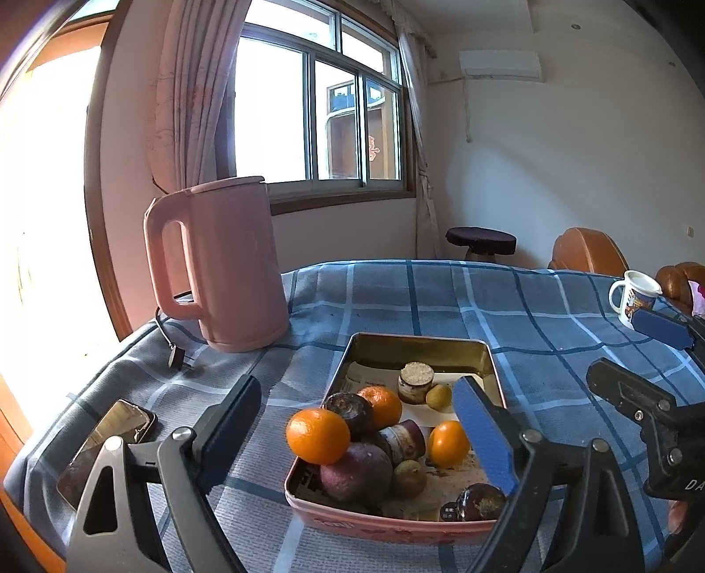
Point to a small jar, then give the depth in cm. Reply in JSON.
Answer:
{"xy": [415, 381], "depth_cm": 24.3}

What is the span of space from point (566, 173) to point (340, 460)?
270.4 centimetres

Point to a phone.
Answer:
(116, 426)

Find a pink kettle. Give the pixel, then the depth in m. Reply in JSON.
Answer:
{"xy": [220, 265], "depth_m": 0.303}

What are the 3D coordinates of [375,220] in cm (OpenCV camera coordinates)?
(15.1, -60.7, 190.0)

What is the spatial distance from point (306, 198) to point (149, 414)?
130.3 cm

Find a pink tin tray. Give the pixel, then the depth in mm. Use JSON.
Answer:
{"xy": [419, 342], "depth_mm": 285}

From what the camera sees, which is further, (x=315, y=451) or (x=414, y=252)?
(x=414, y=252)

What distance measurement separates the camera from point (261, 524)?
0.136 m

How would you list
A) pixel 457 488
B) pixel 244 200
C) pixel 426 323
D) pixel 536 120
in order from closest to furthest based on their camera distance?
pixel 457 488
pixel 244 200
pixel 426 323
pixel 536 120

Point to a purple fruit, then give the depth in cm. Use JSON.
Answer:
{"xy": [355, 472], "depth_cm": 14.2}

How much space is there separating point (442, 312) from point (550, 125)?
251.6 centimetres

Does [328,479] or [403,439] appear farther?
[403,439]

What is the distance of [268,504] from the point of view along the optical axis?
0.152 meters

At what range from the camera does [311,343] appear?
352mm

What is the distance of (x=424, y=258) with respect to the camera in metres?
2.539

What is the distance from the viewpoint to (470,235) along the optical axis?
1.991m

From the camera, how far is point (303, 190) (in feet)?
4.497

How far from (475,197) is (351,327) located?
2.463 m

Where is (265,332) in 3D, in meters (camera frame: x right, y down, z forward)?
(-0.122, 0.039, 0.356)

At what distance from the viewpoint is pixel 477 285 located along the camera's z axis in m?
0.438

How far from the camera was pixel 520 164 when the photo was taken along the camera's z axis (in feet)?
6.180
